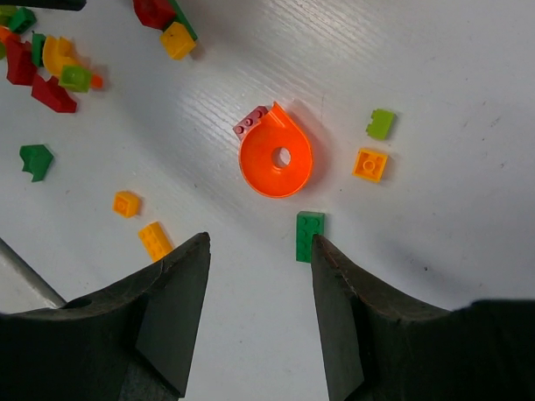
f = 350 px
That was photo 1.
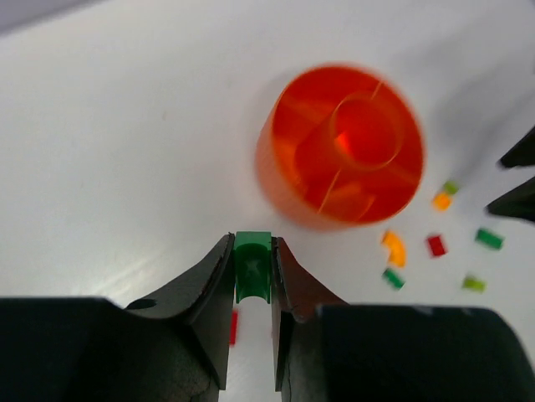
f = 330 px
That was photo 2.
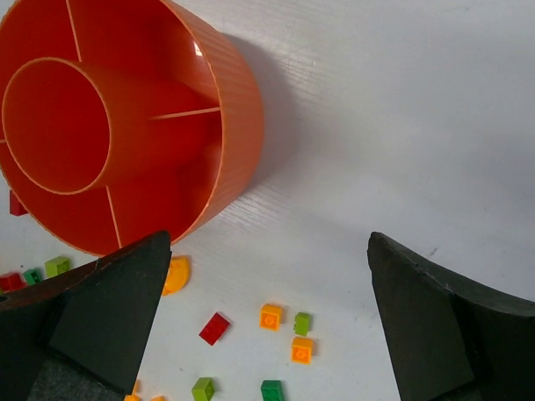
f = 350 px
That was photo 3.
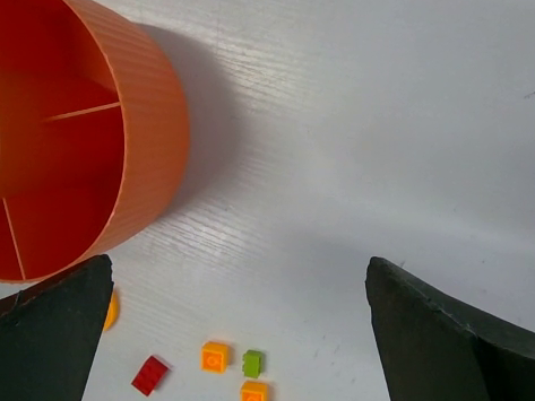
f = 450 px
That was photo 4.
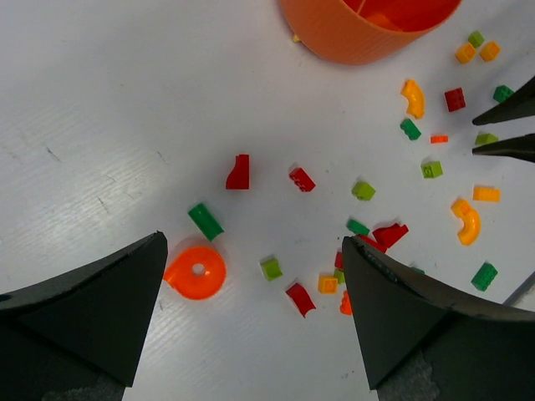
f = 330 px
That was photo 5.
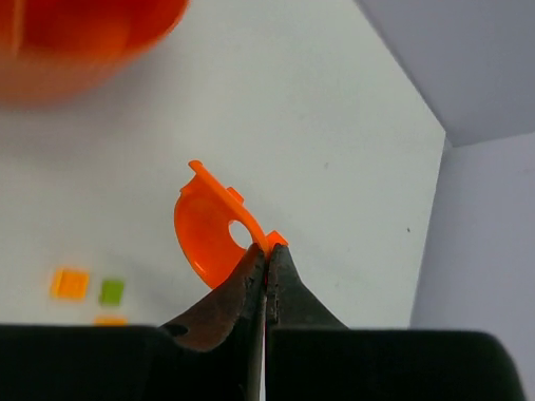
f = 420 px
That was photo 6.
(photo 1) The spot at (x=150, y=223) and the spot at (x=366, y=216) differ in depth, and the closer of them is the spot at (x=366, y=216).
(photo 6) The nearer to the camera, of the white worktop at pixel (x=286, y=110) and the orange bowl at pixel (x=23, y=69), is the orange bowl.
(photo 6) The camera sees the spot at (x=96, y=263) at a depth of 25.1 cm.
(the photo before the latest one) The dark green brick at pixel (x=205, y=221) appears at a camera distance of 29.0 cm.
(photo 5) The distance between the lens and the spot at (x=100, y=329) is 9.2 cm.
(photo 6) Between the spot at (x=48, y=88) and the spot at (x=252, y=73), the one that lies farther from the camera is the spot at (x=252, y=73).
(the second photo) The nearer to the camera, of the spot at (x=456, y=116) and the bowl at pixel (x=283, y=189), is the bowl at pixel (x=283, y=189).
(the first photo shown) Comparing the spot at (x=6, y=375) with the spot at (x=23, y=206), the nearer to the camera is the spot at (x=6, y=375).
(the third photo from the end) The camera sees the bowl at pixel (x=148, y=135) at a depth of 20.2 cm.
